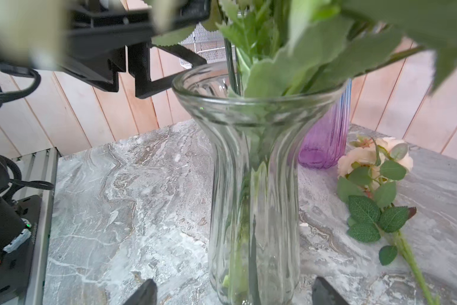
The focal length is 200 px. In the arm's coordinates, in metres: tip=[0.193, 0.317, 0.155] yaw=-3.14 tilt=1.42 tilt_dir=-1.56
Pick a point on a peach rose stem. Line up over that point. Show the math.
Peach rose stem: at (404, 248)
Spot straight below the gripper: below the picture
Offset right in the picture ~ 0.214 m
Offset up in the picture ~ 0.107 m
Picture right, in the arm's axes = (cos(yaw), sin(yaw)) = (cos(-3.14), sin(-3.14)) = (-1.000, -0.002)
Picture up, in the arm's axes = (-sin(yaw), cos(yaw)) = (0.002, -1.000)
Move = offset right * picture right + offset up * picture up = 0.214 * (-1.000, -0.002) + 0.107 * (0.002, -1.000) = (-0.214, -0.107) m
Target = tip + move = (0.193, 0.317) + (-0.214, -0.107) = (-0.021, 0.210) m
Distance to move = sqrt((-0.214)**2 + (-0.107)**2) = 0.239 m
Lined up to begin with (within 0.02 m)? 0.239 >= 0.02, so no
